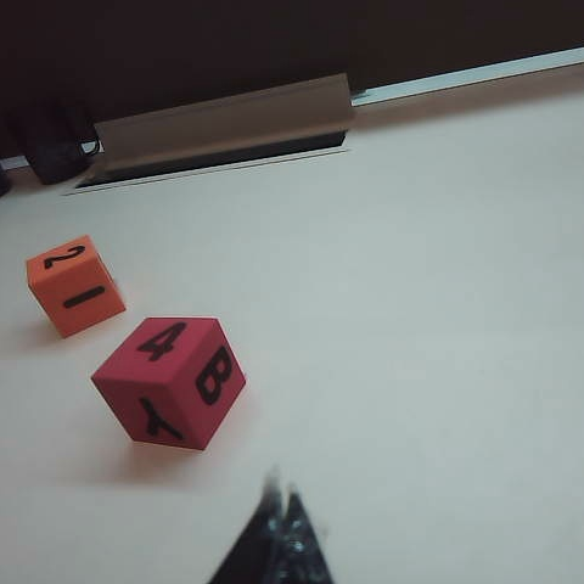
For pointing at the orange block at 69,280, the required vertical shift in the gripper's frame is down.
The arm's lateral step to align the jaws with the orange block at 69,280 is 19.4 centimeters left.
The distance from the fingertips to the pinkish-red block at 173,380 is 19.2 centimeters.
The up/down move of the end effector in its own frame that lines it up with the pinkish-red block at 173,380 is 10.0 centimeters down.
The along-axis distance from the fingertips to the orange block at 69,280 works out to 28.8 centimeters.
